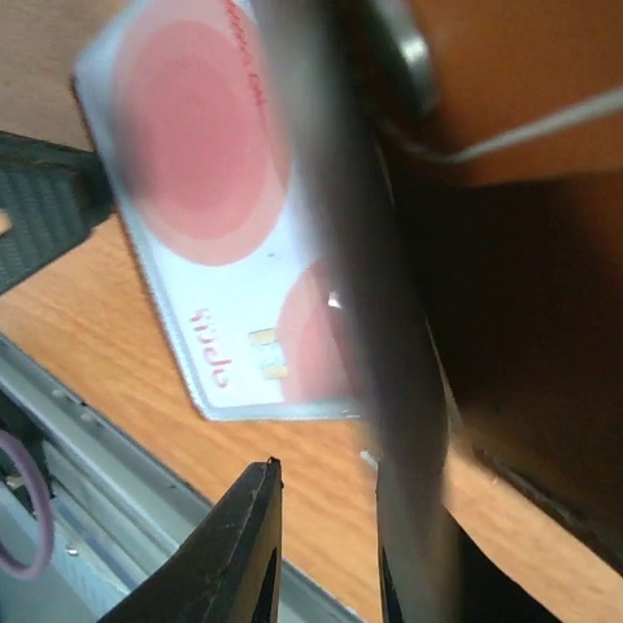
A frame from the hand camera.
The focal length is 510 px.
the holder @ x=589, y=390 offset left or right:
Right by 1.7 inches.
the holder @ x=589, y=390 vertical misalignment, end effector frame:
Up by 0.9 inches.
